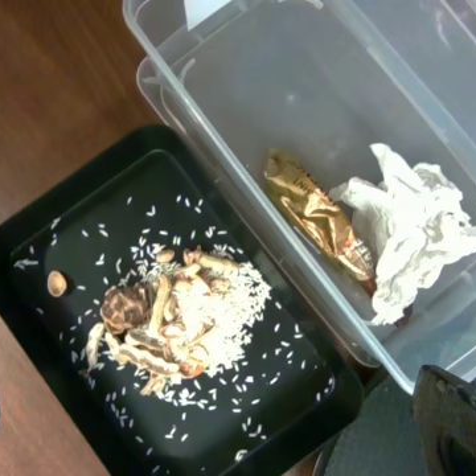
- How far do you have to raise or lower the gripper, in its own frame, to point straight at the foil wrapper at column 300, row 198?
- Down: 4.7 centimetres
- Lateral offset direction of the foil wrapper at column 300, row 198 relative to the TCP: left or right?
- Right
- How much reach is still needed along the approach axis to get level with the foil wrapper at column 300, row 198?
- 24.3 centimetres
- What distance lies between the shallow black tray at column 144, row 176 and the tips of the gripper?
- 28.5 centimetres
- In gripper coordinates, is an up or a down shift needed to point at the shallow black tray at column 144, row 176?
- Down
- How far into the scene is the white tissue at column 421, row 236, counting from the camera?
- 31.2 centimetres
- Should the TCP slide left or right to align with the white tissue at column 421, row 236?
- Right
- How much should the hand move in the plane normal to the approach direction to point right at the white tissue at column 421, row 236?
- Right: 15.4 centimetres / down: 6.3 centimetres
